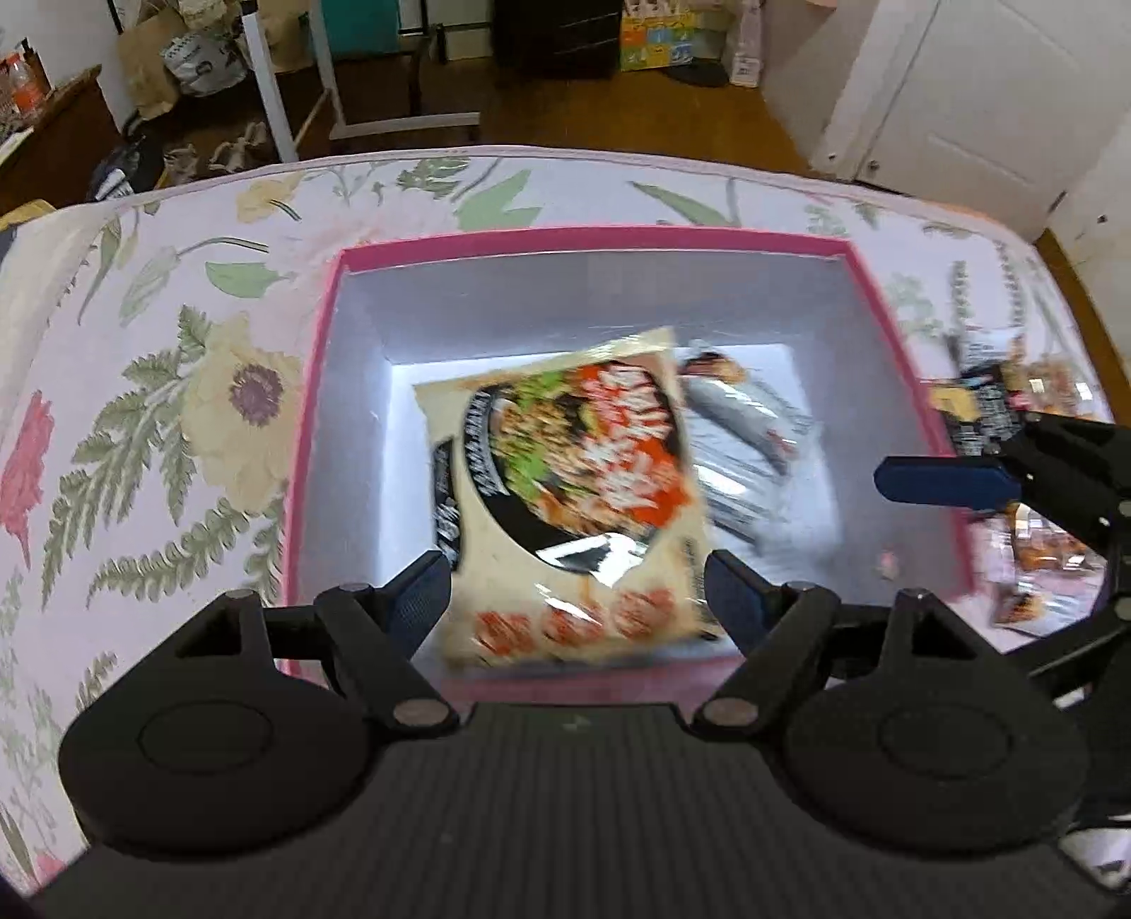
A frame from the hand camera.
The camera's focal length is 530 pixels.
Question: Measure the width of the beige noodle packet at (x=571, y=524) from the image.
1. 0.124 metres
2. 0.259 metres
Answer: 1

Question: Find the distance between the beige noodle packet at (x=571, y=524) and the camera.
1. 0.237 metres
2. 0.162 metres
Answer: 1

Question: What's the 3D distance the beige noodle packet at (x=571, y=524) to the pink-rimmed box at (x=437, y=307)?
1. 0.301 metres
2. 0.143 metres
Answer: 2

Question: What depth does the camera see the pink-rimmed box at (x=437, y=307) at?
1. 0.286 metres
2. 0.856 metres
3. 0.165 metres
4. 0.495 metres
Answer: 1

